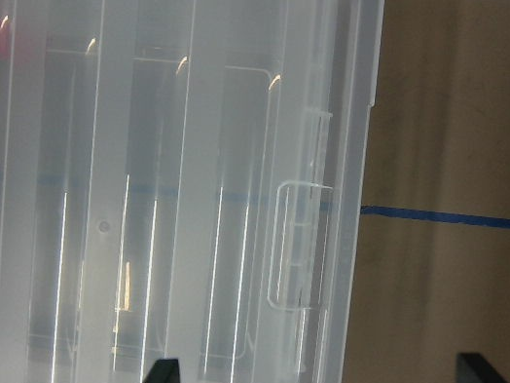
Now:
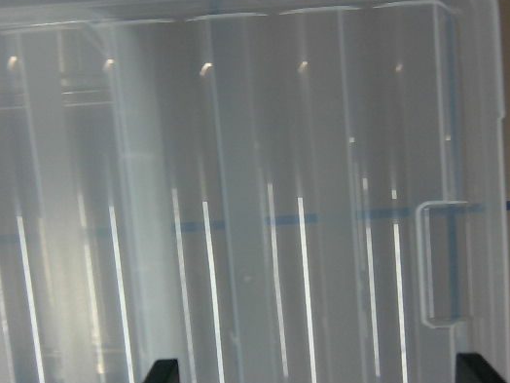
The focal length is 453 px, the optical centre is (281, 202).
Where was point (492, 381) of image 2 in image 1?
on the gripper
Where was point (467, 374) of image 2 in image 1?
on the gripper
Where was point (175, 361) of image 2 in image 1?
on the gripper
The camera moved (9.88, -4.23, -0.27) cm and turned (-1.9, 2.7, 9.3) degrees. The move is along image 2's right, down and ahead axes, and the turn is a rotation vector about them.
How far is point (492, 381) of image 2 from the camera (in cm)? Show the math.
In image 1: it moves with the camera, so can't triangulate
Depth ≈ 12.6 cm
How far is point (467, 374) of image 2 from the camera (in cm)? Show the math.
In image 1: it moves with the camera, so can't triangulate
Depth ≈ 13.5 cm
